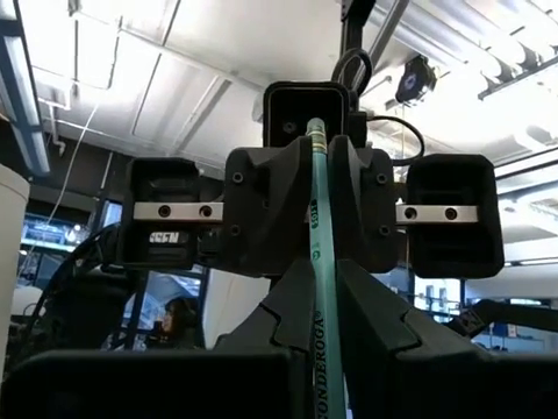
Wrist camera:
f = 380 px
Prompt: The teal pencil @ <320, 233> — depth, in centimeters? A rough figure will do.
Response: approx. 11 cm

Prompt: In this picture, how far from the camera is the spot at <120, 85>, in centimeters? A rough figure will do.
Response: approx. 327 cm

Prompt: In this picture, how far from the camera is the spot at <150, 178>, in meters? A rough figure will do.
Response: approx. 0.20 m

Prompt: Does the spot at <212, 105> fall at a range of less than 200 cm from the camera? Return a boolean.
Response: false

